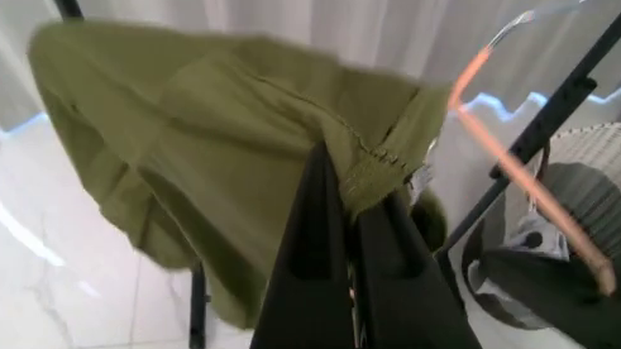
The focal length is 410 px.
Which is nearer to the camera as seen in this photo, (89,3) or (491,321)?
(89,3)

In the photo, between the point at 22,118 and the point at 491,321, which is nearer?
the point at 491,321

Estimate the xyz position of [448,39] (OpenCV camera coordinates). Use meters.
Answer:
(0.444, -0.432, 1.305)

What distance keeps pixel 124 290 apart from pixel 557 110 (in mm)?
1136

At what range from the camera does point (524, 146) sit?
0.782 m

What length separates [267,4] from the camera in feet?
3.703

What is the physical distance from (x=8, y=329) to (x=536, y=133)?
53.17 inches

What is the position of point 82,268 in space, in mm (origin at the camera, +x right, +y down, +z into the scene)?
(-658, 273, 1181)

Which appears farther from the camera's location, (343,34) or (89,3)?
(343,34)

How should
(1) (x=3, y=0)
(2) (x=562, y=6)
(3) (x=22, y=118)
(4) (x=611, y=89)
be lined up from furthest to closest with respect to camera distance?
1. (4) (x=611, y=89)
2. (3) (x=22, y=118)
3. (2) (x=562, y=6)
4. (1) (x=3, y=0)

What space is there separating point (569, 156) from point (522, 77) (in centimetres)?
48.6

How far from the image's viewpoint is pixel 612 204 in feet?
3.539

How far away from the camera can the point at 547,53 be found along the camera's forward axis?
1340 millimetres

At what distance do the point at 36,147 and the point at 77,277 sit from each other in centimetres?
51.3

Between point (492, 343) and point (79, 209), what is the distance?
128.4 cm

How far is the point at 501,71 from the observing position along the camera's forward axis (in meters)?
1.466

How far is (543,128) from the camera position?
72.2cm

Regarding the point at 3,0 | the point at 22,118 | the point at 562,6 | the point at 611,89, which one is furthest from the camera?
the point at 611,89

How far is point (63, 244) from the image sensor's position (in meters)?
1.212

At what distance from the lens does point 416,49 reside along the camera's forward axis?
50.17 inches

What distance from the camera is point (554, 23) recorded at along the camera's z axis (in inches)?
49.29

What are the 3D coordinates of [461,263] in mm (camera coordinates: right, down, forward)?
(456, 269, 1250)

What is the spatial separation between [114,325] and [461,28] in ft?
4.361
